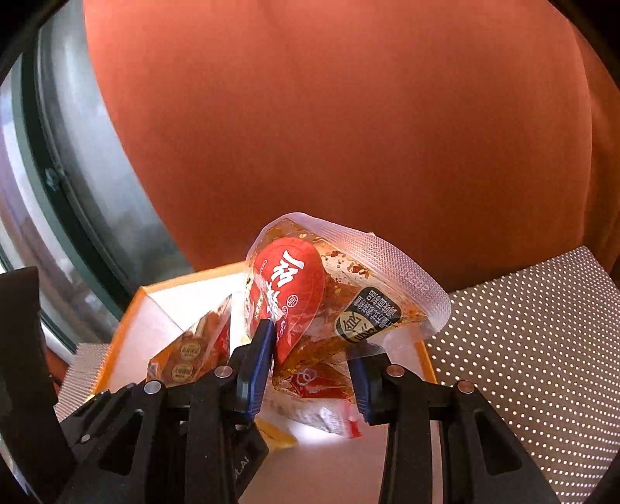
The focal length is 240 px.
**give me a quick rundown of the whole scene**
A black two-finger gripper is holding a clear plastic food packet above an open box with more packets in it. The box sits on a dotted surface, with a big orange-brown curtain behind it and a window with a dark green frame on the left.

**Determine the distance from the red label at (306,287) to the orange curtain at (349,136).**
Just about 183 mm.

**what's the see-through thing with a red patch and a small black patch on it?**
a plastic food packet

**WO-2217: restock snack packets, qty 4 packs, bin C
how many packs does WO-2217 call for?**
It calls for 4 packs.

**What distance is the orange curtain at (349,136) from the camera at?**
The camera is 217 mm from the orange curtain at (349,136).

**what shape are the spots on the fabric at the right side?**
They're small round dots.

